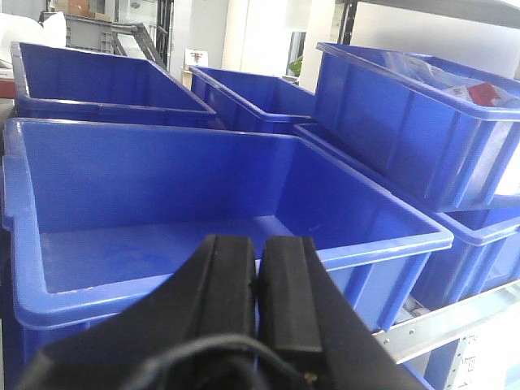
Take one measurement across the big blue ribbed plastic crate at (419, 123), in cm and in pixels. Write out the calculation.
Physical size: about 17.5 cm
Edges: (393, 182), (435, 88)
Apparent size = sqrt((435 - 393)^2 + (182 - 88)^2) = 103 px
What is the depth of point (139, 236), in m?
0.620
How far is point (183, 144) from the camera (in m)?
0.635
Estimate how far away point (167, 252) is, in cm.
60.0
